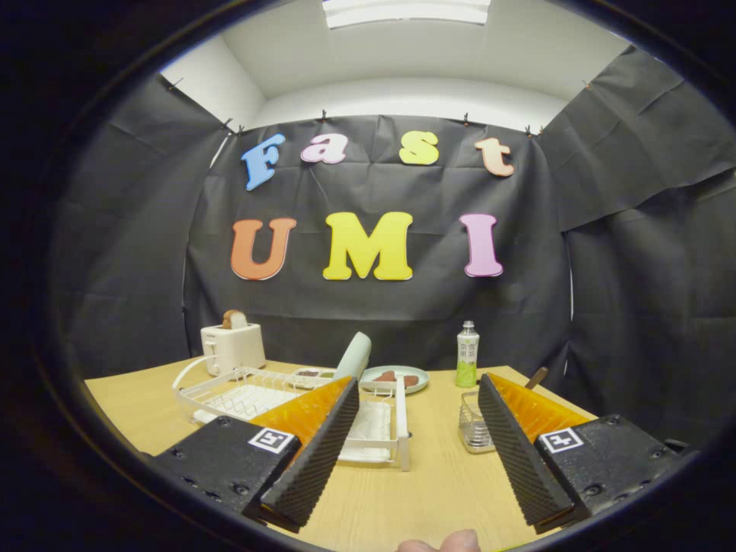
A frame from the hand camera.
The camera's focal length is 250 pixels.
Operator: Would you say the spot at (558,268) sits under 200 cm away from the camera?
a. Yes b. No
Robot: a.
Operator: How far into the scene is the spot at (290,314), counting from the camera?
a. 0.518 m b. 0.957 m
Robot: b.
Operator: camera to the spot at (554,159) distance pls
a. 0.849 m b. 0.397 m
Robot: a.
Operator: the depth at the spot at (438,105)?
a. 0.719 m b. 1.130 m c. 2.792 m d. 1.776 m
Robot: b.
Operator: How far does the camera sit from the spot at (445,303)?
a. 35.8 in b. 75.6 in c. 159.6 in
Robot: a.
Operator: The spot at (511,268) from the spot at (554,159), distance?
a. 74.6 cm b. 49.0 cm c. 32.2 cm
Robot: a.
